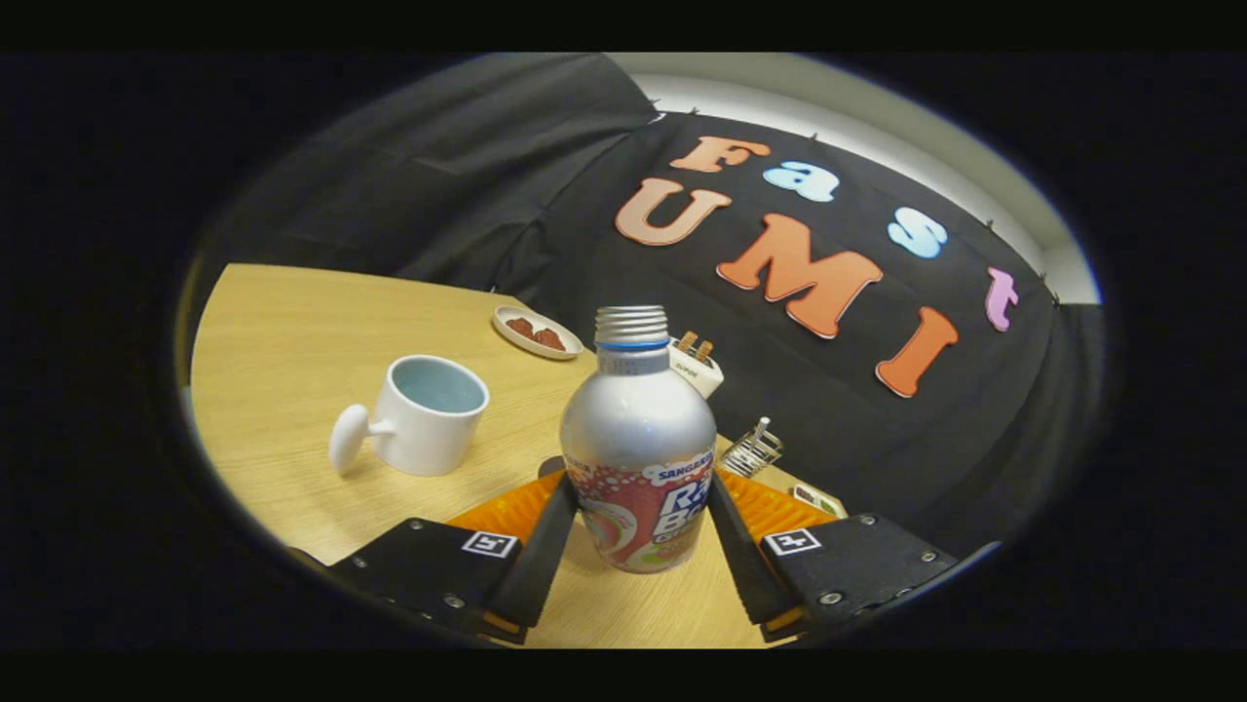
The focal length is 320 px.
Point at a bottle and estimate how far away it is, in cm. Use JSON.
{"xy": [639, 439], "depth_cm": 10.3}
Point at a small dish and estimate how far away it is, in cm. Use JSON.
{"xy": [537, 331], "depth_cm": 69.1}
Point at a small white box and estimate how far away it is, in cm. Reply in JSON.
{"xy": [697, 367], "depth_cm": 49.5}
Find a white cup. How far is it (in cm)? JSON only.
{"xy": [421, 413], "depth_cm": 18.5}
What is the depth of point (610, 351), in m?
0.112
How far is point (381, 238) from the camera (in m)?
0.561
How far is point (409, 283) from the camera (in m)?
0.543
